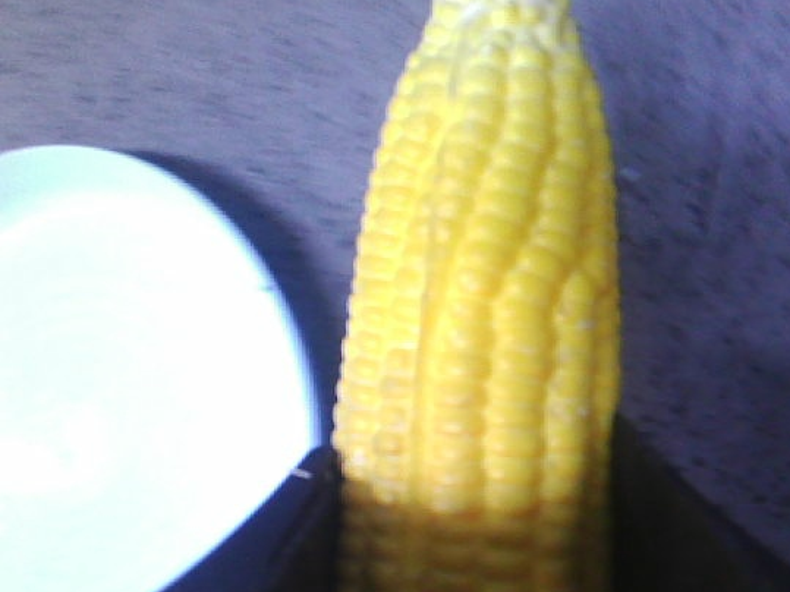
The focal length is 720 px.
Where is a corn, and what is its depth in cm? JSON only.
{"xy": [480, 378], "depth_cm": 10.1}
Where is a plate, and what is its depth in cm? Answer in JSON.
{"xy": [157, 403], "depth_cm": 21.7}
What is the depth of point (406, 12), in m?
0.219
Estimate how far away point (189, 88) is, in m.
0.236
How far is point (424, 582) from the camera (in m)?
0.096
